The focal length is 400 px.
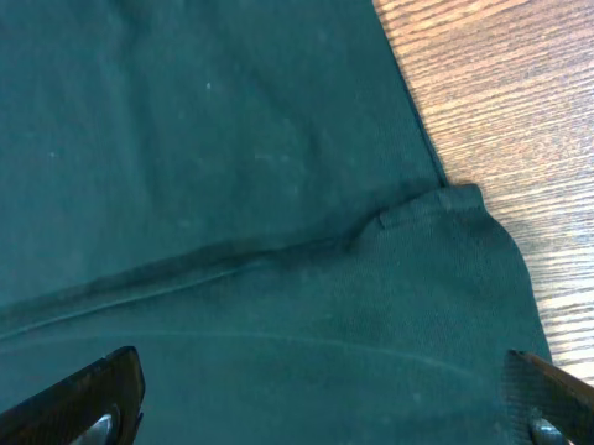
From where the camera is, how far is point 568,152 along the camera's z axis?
0.498 feet

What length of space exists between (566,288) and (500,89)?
0.088 metres

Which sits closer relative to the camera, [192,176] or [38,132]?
[192,176]

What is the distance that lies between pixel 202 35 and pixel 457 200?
0.142 m

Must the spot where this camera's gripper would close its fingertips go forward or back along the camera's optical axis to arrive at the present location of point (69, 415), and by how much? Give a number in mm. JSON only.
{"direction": "back", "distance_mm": 24}

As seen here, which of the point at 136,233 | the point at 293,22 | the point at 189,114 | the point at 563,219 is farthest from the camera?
the point at 136,233

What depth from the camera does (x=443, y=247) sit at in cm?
17.4

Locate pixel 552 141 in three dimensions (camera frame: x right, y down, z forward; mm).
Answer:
(103, -33, 153)

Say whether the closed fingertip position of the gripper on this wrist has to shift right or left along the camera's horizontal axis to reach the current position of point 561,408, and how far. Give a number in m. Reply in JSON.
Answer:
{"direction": "right", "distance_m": 0.040}

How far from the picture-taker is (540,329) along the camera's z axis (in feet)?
0.543

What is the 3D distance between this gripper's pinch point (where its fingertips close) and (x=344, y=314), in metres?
0.102

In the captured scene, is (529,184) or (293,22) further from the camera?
(293,22)

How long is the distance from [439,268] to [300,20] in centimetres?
12.7

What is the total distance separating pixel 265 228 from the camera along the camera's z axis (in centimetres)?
20.1

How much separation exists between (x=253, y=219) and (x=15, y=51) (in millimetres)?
164

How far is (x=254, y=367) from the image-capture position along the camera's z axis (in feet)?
0.713

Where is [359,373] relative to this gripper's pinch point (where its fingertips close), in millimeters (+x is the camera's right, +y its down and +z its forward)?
(23, 41, 103)

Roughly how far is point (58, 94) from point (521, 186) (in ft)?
0.782

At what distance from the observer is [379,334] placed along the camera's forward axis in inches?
7.48

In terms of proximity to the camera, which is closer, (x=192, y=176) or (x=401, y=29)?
(x=401, y=29)

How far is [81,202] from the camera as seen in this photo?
23.5 centimetres

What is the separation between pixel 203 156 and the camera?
205mm

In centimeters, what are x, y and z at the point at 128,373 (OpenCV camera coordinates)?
(-3.7, 3.3, 9.1)

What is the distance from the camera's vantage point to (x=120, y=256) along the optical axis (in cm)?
23.2

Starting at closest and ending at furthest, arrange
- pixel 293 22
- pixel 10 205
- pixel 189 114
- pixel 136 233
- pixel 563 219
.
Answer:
pixel 563 219
pixel 293 22
pixel 189 114
pixel 136 233
pixel 10 205

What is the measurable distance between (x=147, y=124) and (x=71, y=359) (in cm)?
15.8

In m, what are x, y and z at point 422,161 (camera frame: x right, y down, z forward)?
(0.055, -0.027, 0.171)
